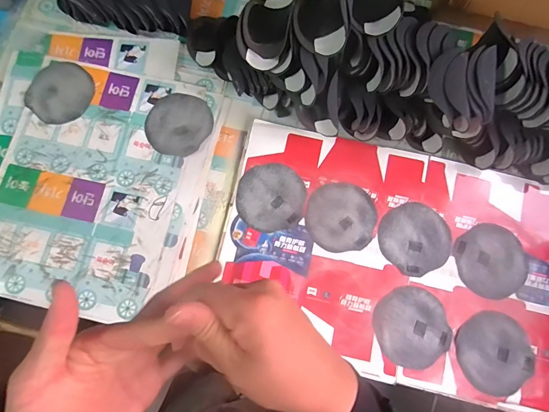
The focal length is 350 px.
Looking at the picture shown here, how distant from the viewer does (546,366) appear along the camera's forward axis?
0.74 meters

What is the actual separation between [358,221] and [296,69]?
337 millimetres

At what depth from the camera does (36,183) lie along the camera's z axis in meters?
0.76

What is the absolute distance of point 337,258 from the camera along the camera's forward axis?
0.74 m

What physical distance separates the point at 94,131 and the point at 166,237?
29.9 cm

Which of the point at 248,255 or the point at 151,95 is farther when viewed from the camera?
the point at 151,95

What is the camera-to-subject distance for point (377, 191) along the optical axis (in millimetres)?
772

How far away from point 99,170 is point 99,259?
195 millimetres

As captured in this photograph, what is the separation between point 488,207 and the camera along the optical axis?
0.77m

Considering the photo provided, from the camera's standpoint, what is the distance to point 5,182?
0.76 meters

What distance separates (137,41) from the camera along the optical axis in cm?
84.6

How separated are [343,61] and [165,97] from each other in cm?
41.0

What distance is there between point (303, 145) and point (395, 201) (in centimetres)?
23.4

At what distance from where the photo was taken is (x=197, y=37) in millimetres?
862

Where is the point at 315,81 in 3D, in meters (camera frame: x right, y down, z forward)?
(0.077, -0.235, 0.664)

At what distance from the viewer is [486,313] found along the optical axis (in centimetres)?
73.6

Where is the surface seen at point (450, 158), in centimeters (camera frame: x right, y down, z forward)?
(40.6, -11.0, 81.7)

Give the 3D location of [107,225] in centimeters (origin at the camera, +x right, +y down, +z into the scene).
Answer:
(-35.5, 4.1, 74.5)

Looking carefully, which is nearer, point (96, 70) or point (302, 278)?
point (302, 278)

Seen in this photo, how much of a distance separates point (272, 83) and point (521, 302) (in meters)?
0.69
